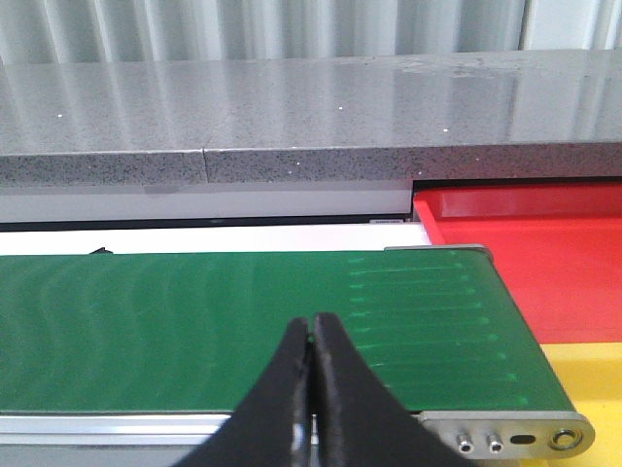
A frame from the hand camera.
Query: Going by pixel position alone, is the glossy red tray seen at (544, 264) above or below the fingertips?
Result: above
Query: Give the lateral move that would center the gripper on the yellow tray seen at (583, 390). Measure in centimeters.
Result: 17.5 cm right
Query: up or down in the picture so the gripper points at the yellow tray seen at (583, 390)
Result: down
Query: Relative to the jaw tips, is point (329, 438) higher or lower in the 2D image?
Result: lower
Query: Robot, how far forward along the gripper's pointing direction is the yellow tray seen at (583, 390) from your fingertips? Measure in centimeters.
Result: about 15.9 cm
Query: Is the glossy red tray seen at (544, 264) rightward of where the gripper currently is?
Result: yep
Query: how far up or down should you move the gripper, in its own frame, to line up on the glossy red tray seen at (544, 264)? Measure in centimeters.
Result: 12.9 cm down
